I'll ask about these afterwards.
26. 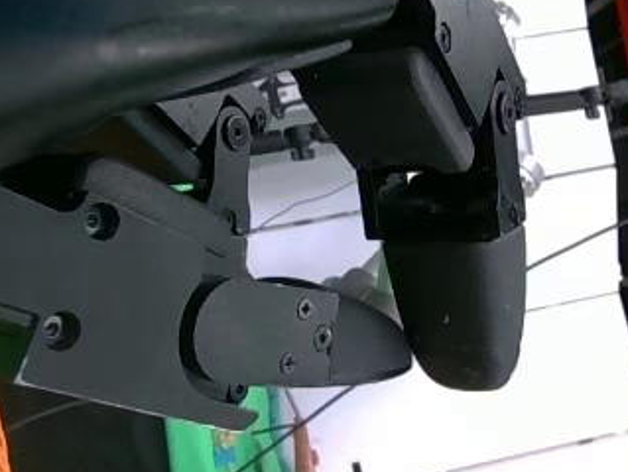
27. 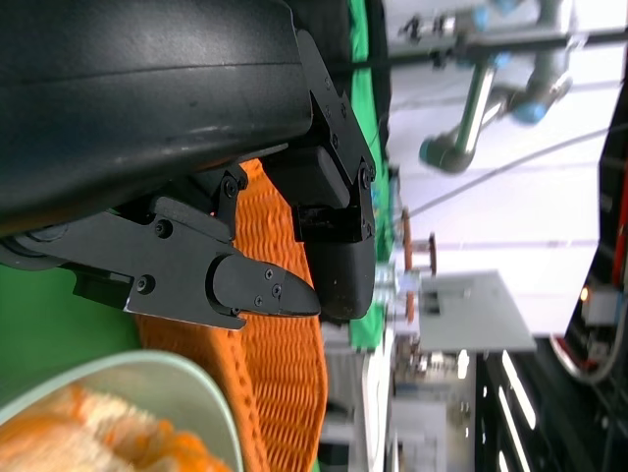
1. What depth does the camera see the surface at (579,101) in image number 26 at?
About 88 centimeters.
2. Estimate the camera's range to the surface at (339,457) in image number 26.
The depth is 208 centimeters.
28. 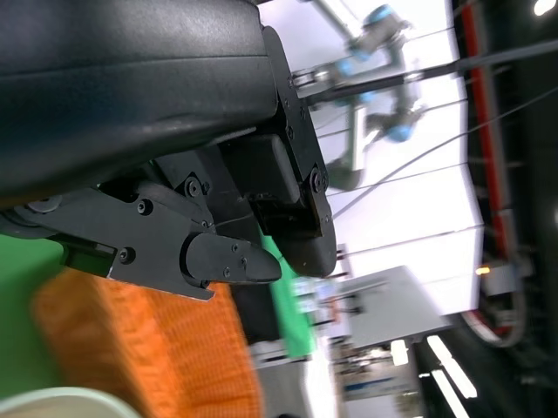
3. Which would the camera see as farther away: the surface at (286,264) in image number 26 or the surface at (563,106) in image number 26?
The surface at (286,264) in image number 26 is more distant.
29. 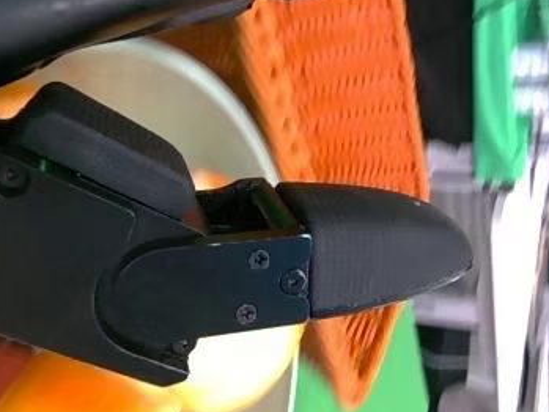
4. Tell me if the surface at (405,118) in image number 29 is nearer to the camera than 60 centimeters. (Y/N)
Y
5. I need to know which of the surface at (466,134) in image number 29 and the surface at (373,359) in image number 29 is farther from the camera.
the surface at (466,134) in image number 29
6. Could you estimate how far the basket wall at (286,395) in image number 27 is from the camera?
Approximately 41 centimeters.
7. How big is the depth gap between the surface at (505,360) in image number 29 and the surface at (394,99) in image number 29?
It's 85 centimeters farther away.
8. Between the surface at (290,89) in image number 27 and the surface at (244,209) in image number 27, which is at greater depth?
My answer is the surface at (244,209) in image number 27.
